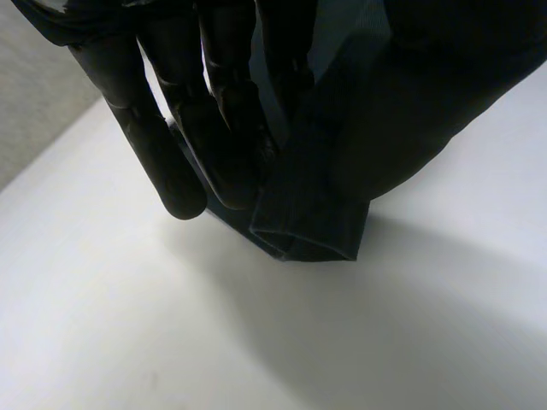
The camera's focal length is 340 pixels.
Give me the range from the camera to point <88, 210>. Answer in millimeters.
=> 301 millimeters.
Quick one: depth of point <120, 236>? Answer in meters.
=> 0.245 meters.
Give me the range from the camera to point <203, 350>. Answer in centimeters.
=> 15.1 centimeters.
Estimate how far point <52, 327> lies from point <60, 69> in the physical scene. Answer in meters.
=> 0.518 meters.
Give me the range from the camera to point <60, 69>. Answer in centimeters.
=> 56.2 centimeters.
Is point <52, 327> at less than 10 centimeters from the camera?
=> No.
